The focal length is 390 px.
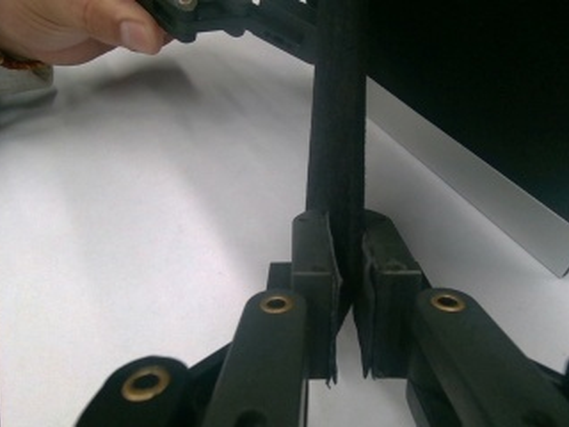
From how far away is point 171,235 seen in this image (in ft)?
0.58

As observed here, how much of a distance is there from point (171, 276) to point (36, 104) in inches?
7.46

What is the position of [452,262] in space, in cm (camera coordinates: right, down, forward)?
(6.4, 1.9, 14.4)

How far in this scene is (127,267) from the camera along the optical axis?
0.559 ft

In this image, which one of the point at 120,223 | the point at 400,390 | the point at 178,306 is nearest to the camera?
the point at 400,390

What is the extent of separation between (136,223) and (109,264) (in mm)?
22

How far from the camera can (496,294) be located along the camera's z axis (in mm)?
133

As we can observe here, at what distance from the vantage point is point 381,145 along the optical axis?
0.613ft

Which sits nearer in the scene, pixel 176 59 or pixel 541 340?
pixel 541 340

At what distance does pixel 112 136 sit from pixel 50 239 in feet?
0.24

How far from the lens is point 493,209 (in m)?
0.15

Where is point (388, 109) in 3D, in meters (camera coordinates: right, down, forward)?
(0.049, -0.049, 0.179)

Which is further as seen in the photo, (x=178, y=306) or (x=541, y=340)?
(x=178, y=306)

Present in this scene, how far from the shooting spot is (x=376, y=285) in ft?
0.25

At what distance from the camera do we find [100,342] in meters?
0.15

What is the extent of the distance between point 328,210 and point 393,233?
0.02m

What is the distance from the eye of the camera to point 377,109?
187 mm

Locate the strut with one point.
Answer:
(335, 114)
